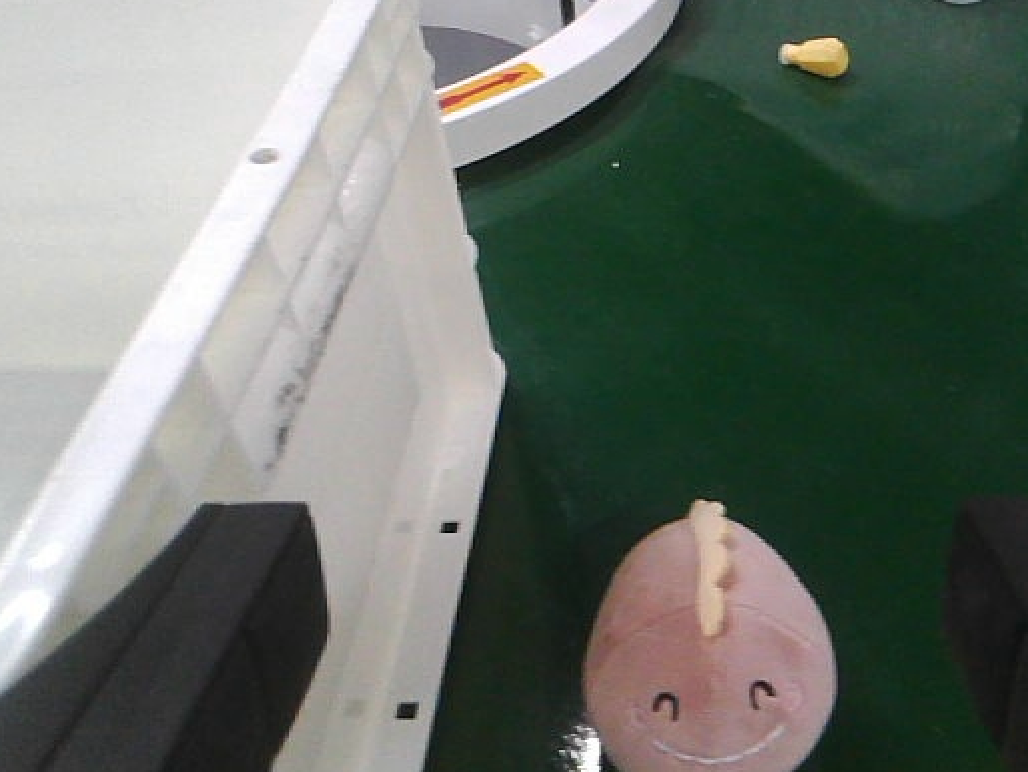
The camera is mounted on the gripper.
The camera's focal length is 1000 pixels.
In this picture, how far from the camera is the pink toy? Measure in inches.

11.8

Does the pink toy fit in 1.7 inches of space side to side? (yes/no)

No

